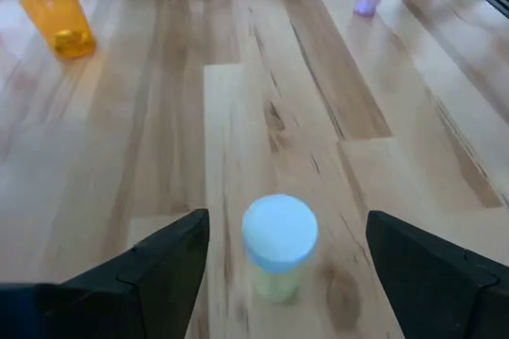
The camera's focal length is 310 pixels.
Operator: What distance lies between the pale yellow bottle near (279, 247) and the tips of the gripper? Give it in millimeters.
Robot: 11 millimeters
